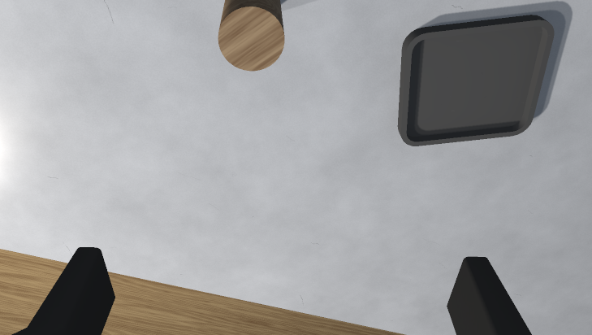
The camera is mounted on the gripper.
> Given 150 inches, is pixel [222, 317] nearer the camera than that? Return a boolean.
True
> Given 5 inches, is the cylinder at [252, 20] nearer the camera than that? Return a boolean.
False
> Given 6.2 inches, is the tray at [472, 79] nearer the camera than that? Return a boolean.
False
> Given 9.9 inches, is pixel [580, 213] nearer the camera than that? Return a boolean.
False
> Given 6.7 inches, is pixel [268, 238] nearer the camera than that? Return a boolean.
False
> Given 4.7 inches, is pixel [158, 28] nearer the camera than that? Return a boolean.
False
